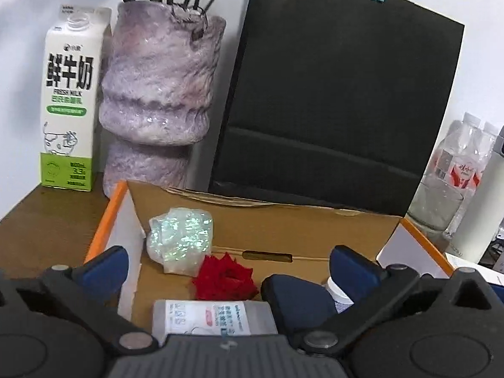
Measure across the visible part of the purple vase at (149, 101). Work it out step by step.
Real span ≈ 11.8 cm
Edge pixels: (103, 94), (207, 111)
Span in pixels = √((207 − 103)² + (111 − 94)²) = 105 px
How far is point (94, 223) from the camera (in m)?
0.33
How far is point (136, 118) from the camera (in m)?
0.31
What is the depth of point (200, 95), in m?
0.33
